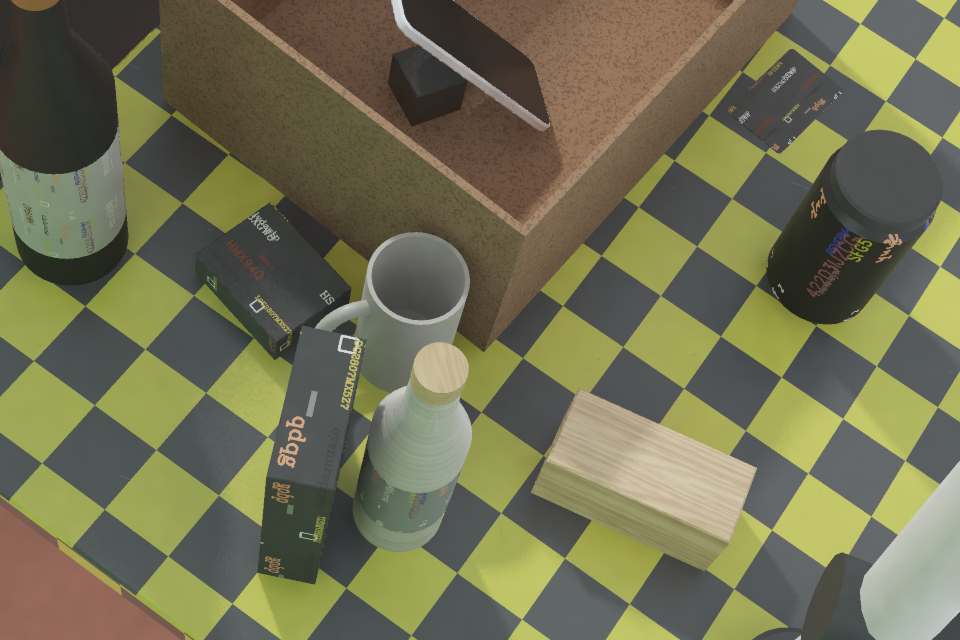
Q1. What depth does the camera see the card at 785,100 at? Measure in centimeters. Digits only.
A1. 129.9

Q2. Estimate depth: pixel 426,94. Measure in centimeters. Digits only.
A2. 120.3

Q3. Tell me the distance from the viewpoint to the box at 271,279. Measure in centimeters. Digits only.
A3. 113.8

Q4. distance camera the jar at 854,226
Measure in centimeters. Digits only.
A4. 110.0

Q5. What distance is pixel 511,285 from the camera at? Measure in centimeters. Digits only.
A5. 108.8

